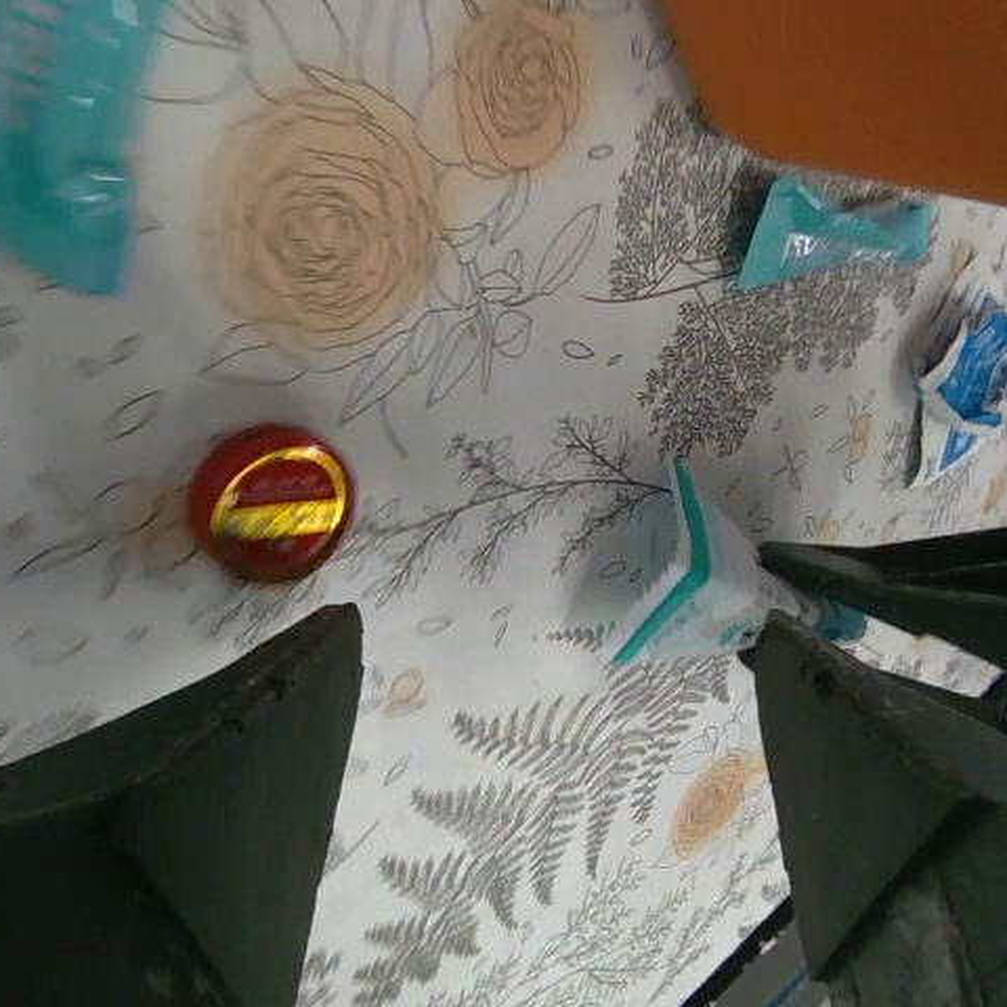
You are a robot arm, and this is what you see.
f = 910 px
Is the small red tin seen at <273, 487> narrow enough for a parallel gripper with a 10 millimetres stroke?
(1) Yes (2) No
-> 2
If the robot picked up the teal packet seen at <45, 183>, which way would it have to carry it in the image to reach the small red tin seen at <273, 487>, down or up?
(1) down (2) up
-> 1
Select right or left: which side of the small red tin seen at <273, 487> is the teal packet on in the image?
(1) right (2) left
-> 2
